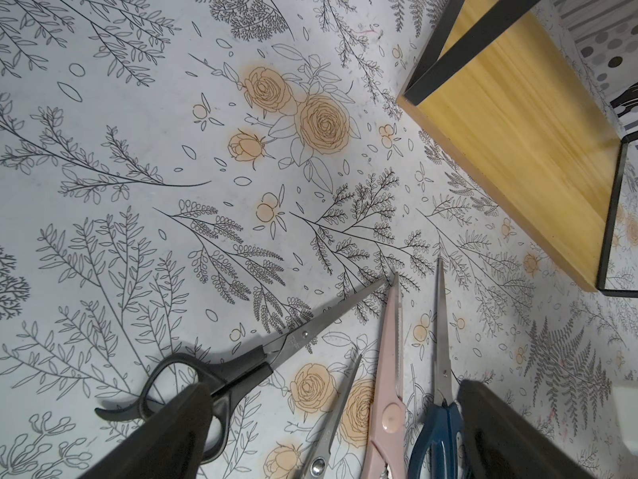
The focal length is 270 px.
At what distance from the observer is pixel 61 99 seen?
5.23 inches

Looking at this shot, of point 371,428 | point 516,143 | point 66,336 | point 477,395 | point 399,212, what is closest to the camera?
point 477,395

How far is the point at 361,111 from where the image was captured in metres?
0.196

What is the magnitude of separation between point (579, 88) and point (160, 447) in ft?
1.502

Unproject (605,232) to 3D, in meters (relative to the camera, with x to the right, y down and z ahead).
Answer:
(0.321, -0.007, 0.288)

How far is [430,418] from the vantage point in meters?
0.186

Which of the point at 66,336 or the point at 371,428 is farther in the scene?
the point at 371,428

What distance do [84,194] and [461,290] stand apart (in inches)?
9.88

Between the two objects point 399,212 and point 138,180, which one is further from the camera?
point 399,212

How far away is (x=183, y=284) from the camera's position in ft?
0.474

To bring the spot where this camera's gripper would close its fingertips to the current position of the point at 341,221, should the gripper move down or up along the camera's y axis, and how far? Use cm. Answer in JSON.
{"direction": "up", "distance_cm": 6.2}

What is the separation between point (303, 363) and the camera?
164mm

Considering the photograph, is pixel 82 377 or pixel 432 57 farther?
pixel 432 57

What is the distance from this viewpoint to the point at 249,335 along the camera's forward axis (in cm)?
15.4

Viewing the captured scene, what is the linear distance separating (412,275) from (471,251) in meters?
0.066

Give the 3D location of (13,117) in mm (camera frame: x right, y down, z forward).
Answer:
(-136, -51, 126)

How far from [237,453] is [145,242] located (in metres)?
0.115

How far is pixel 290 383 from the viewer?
160 millimetres

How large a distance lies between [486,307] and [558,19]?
35.0cm

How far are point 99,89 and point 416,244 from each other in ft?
0.686

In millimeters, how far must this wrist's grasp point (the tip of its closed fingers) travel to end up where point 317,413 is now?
85

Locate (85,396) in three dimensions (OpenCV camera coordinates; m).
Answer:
(-0.106, 0.066, 0.126)

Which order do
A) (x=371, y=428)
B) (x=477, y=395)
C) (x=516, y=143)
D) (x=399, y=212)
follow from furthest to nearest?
(x=516, y=143) → (x=399, y=212) → (x=371, y=428) → (x=477, y=395)

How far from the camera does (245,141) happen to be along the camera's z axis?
16.3cm

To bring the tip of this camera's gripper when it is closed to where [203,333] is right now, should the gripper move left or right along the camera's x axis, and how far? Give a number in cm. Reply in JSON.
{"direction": "left", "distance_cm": 6.5}

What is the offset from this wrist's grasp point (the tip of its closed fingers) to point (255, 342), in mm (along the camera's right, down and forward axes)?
(-39, 4, 60)

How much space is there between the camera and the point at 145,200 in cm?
14.2
